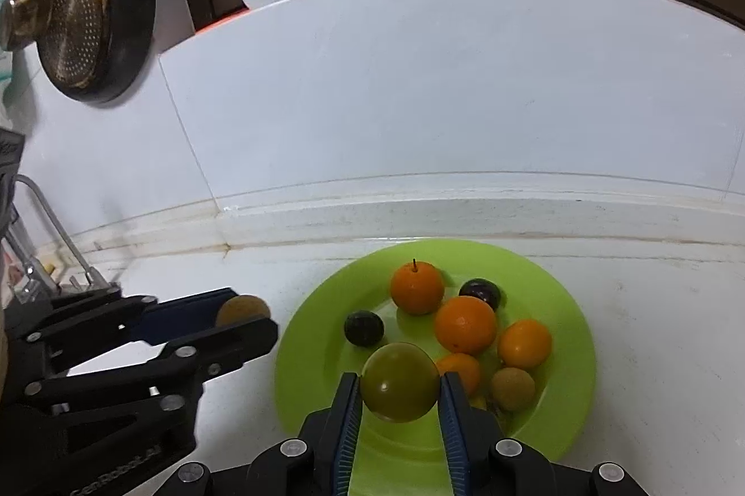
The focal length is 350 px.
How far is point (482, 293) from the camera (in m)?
0.237
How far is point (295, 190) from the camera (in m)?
0.333
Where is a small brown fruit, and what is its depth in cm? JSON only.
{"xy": [514, 388], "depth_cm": 18.7}
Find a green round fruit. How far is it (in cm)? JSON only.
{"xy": [399, 381], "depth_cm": 10.8}
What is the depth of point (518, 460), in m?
0.069
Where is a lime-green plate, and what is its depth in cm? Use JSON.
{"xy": [304, 381], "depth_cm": 22.2}
